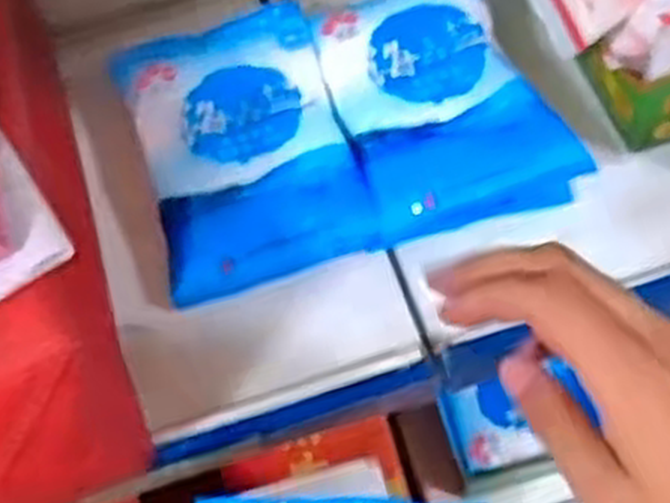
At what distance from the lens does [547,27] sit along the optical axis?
59.3 cm

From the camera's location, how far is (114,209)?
2.046 ft

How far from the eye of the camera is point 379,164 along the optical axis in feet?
1.89

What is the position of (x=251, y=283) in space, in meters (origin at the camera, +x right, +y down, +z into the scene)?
(-0.044, 0.017, 0.572)

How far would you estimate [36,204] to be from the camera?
436mm

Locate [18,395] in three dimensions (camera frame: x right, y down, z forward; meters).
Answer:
(-0.123, 0.056, 0.423)

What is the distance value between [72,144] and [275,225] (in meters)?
0.15

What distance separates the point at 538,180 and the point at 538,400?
0.21 m

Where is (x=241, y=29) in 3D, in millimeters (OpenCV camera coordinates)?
(-55, -131, 627)

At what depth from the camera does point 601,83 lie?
0.61 m

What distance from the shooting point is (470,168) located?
57.4 cm

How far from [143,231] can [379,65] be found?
0.17 meters

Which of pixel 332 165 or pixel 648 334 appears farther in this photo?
pixel 332 165

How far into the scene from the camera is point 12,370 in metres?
0.42

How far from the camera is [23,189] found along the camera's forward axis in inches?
17.23

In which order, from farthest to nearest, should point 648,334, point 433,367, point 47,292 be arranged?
1. point 433,367
2. point 47,292
3. point 648,334

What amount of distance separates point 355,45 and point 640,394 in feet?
1.04

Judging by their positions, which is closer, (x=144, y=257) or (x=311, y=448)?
(x=144, y=257)

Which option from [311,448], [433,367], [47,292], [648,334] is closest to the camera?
[648,334]

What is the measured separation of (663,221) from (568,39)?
0.381 feet

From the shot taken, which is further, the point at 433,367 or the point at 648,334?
the point at 433,367

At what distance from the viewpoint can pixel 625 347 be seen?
35.2 centimetres

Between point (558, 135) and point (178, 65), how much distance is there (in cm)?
22.1
